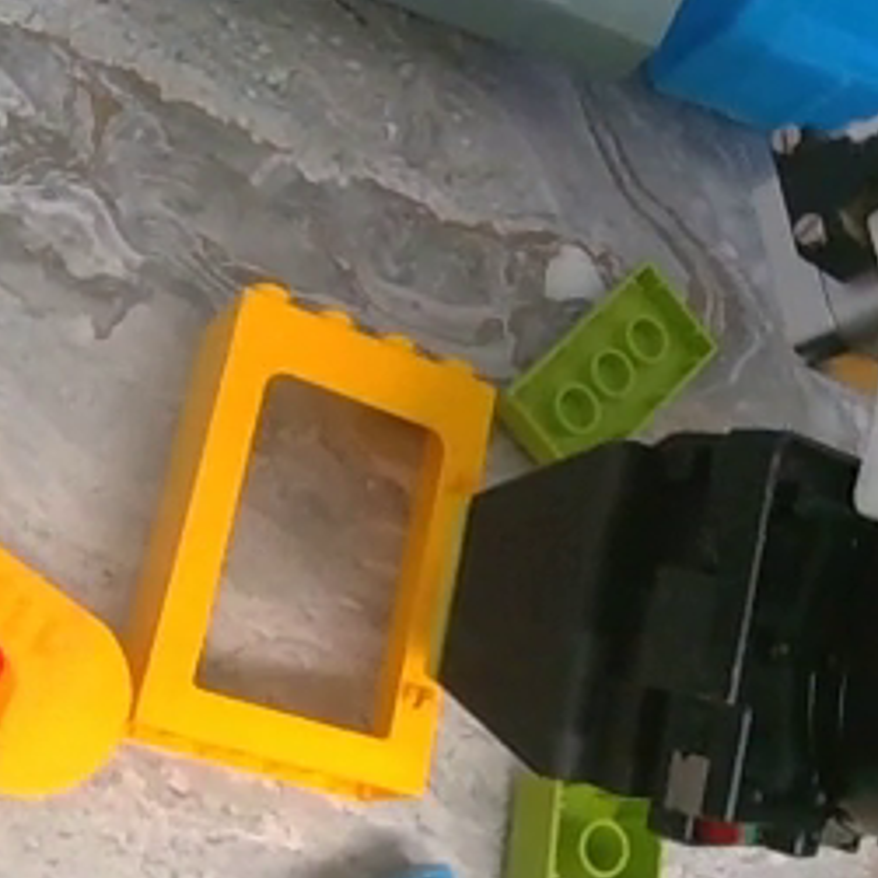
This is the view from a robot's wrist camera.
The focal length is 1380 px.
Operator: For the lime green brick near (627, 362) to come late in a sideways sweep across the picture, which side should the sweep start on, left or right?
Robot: Left.
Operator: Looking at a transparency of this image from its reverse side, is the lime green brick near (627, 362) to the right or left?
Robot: Left.
